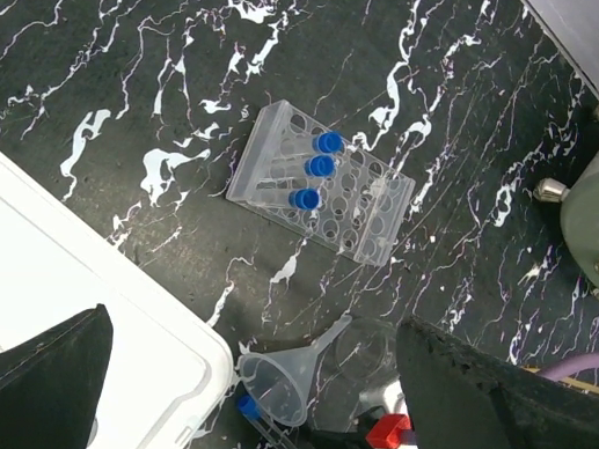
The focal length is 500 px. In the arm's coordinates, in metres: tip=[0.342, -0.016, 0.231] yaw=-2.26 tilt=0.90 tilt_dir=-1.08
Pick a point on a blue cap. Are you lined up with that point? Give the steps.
Blue cap: pixel (319, 167)
Where the gripper would land if lowered vertically: (118, 264)
Error right in the picture ≈ 0.106 m
Error up in the picture ≈ 0.062 m
Picture right, in the arm's axes = (cos(yaw), sin(yaw)) = (cos(-2.26), sin(-2.26)) = (-0.636, -0.772)
Picture up, in the arm's axes = (-sin(yaw), cos(yaw)) = (0.772, -0.636)
Move = error right · picture right + error up · picture up = 0.106 · (-0.636, -0.772) + 0.062 · (0.772, -0.636) = (-0.020, -0.121) m
Goal = tip + move = (0.342, -0.016) + (-0.020, -0.121) = (0.322, -0.137) m
Length of the move = √((-0.020)² + (-0.121)²) = 0.123 m
Lined up (within 0.02 m)? 0.123 ≥ 0.02, so no
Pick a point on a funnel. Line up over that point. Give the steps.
Funnel: pixel (275, 373)
Where the gripper would land if lowered vertically: (118, 264)
Error right in the picture ≈ 0.121 m
Error up in the picture ≈ -0.090 m
Picture right, in the arm's axes = (cos(yaw), sin(yaw)) = (cos(-2.26), sin(-2.26)) = (-0.636, -0.772)
Picture up, in the arm's axes = (-sin(yaw), cos(yaw)) = (0.772, -0.636)
Move = error right · picture right + error up · picture up = 0.121 · (-0.636, -0.772) + (-0.090) · (0.772, -0.636) = (-0.146, -0.036) m
Goal = tip + move = (0.342, -0.016) + (-0.146, -0.036) = (0.196, -0.052) m
Length of the move = √((-0.146)² + (-0.036)²) = 0.150 m
Lined up before the move (within 0.02 m)? 0.150 ≥ 0.02, so no
